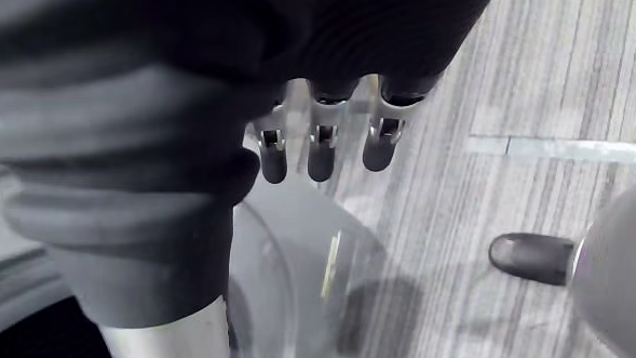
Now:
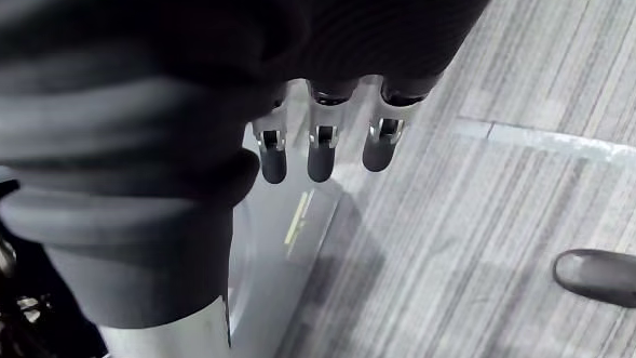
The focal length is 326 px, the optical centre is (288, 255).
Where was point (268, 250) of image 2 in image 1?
[308, 310]
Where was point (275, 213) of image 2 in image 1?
[311, 267]
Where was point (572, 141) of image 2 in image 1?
[597, 146]
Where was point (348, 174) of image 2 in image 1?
[362, 207]
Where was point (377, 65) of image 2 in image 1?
on the gripper
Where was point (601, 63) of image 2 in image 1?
[608, 67]
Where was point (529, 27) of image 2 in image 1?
[525, 40]
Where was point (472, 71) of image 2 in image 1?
[475, 89]
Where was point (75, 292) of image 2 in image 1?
on the gripper
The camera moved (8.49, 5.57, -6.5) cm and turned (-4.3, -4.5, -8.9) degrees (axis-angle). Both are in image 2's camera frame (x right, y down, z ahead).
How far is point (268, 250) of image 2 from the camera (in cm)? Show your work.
Match in image 1: (308, 310)
Lens distortion: small
Corrected for the turn = (308, 310) rotated by (4.3, 4.5, 8.9) degrees = (327, 290)
Parallax in x = 327 - 268 = 59 px
Pixels from centre = 327 - 288 = 39 px
Depth = (focal length * move right - pixels from centre * move ahead) / parallax = (326 * 8.49 - 39 * (-6.5)) / 59 = (2767.74 - (-253.5)) / 59 = 3021.24 / 59 = 51.2 cm
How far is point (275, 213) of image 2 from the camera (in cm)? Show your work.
Match in image 1: (311, 267)
Lens distortion: small
Corrected for the turn = (311, 267) rotated by (4.3, 4.5, 8.9) degrees = (337, 248)
Parallax in x = 337 - 275 = 62 px
Pixels from centre = 337 - 288 = 49 px
Depth = (focal length * move right - pixels from centre * move ahead) / parallax = (326 * 8.49 - 49 * (-6.5)) / 62 = (2767.74 - (-318.5)) / 62 = 3086.24 / 62 = 49.8 cm
